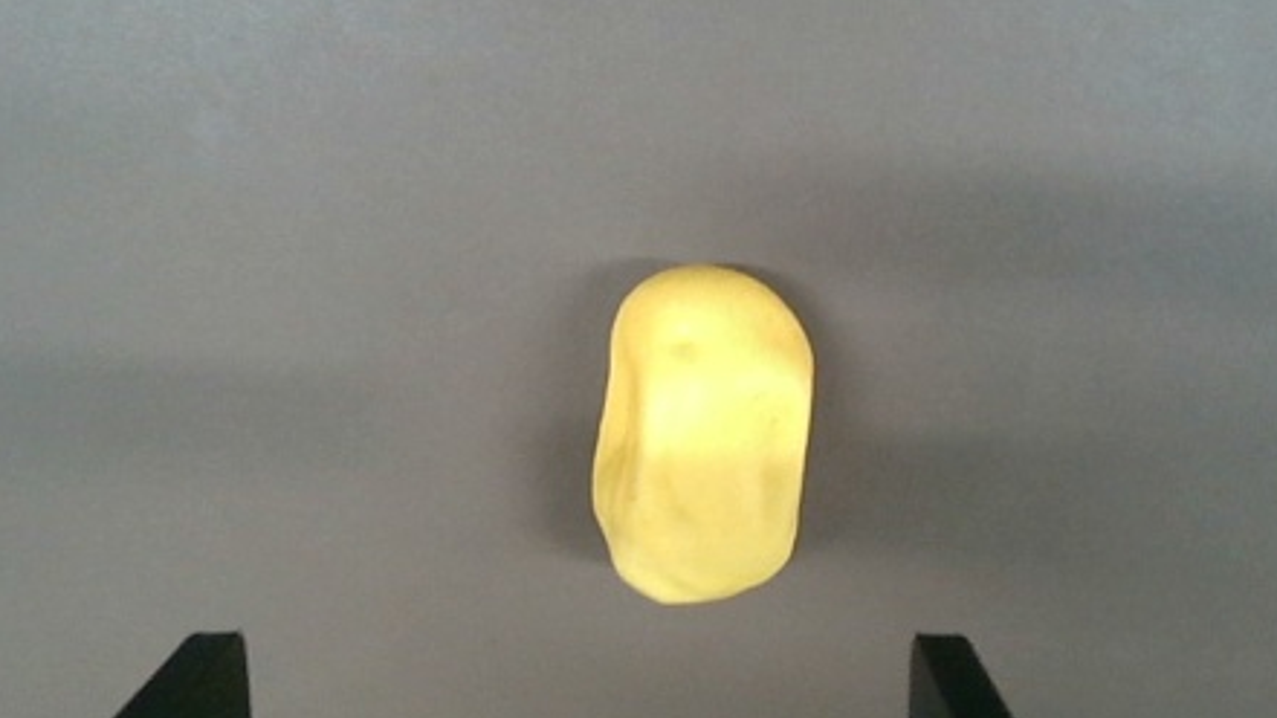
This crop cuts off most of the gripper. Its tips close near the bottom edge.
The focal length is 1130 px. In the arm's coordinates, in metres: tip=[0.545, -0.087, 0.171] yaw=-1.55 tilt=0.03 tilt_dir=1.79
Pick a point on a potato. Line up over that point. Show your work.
Potato: pixel (705, 429)
Going straight down, the gripper lands at: (625, 474)
Offset right in the image ~ 0.020 m
Offset up in the image ~ 0.013 m
Image right, in the arm's axes = (cos(yaw), sin(yaw)) = (cos(-1.55), sin(-1.55)) = (0.021, -1.000)
Image up, in the arm's axes = (-sin(yaw), cos(yaw)) = (1.000, 0.021)
Move = offset right * image right + offset up * image up = 0.020 * (0.021, -1.000) + 0.013 * (1.000, 0.021) = (0.013, -0.020) m
Target = tip + move = (0.545, -0.087) + (0.013, -0.020) = (0.558, -0.107) m
Distance to move = sqrt(0.013**2 + (-0.020)**2) = 0.024 m
Lined up to begin with (within 0.02 m)? 0.024 >= 0.02, so no
